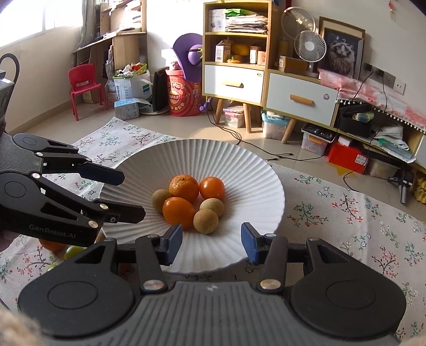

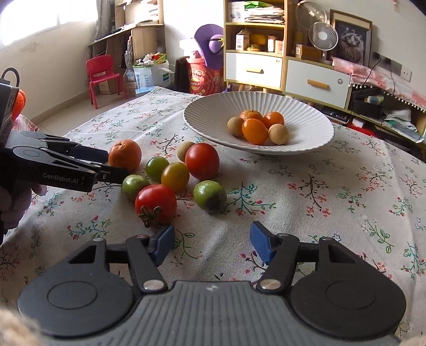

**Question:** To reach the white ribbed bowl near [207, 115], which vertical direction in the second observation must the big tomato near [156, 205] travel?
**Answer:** up

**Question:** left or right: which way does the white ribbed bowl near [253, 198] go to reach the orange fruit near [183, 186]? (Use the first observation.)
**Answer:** left

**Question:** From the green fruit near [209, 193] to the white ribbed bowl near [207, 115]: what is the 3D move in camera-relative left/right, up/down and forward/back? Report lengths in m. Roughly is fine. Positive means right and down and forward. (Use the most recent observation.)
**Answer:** (0.00, -0.10, 0.11)

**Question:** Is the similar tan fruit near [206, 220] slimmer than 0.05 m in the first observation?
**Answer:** Yes

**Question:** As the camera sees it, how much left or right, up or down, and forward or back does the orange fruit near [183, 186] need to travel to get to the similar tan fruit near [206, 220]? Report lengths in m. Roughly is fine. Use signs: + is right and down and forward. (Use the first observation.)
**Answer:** (0.03, 0.03, -0.04)

